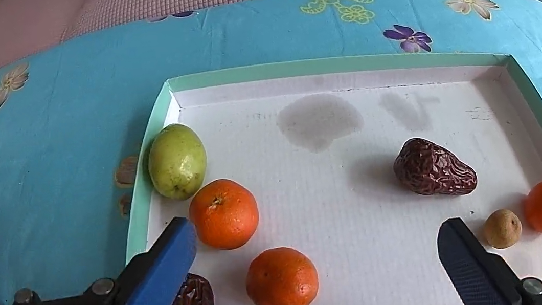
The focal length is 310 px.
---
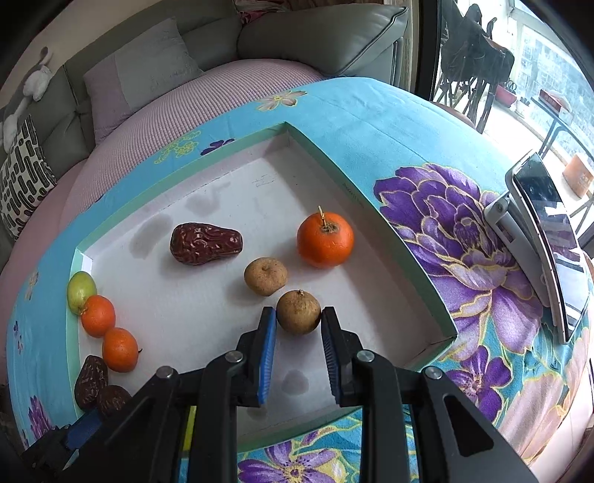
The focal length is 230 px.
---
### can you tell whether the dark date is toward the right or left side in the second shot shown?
Left.

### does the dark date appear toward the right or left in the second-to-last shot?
Right.

